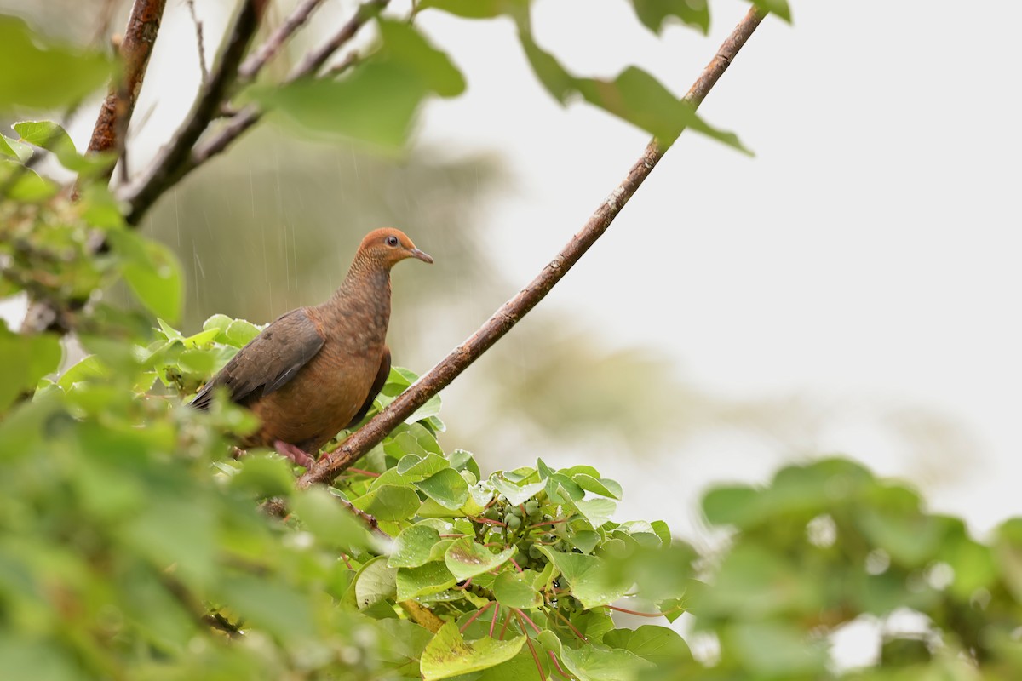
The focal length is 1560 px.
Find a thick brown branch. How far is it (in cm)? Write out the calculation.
Position in the image: (526, 293)
Edge pixels: (306, 485), (763, 15)
Size in pixels = √((763 − 306)² + (485 − 15)²) = 656 px
Physical size ≈ 43.5 cm
Distance from the camera = focal length × physical size / size in pixels = 1560 × 43.5 / 656 = 103.4 cm
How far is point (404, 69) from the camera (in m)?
0.684
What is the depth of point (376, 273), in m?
1.484
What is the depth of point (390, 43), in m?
0.690
